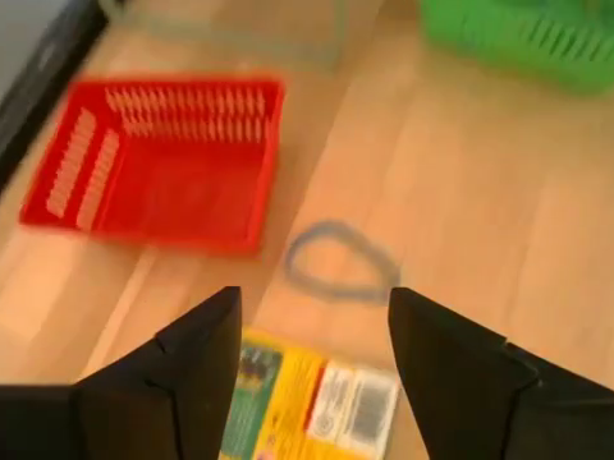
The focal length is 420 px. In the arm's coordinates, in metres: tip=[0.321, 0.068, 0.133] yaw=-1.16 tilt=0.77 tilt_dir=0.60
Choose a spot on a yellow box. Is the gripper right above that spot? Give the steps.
Yellow box: pixel (310, 403)
Where the gripper would land: (339, 361)
Gap right in the image ≈ -0.017 m
Gap up in the image ≈ -0.022 m
Image right, in the arm's axes = (cos(yaw), sin(yaw)) = (cos(-1.16), sin(-1.16)) = (0.399, -0.917)
Image up, in the arm's axes = (-sin(yaw), cos(yaw)) = (0.917, 0.399)
Move = gap right × image right + gap up × image up = -0.017 × (0.399, -0.917) + (-0.022) × (0.917, 0.399) = (-0.027, 0.007) m
Goal = tip + move = (0.321, 0.068) + (-0.027, 0.007) = (0.294, 0.075) m
Distance to move = √((-0.027)² + 0.007²) = 0.028 m
Lined up (within 0.02 m)? 0.028 ≥ 0.02, so no
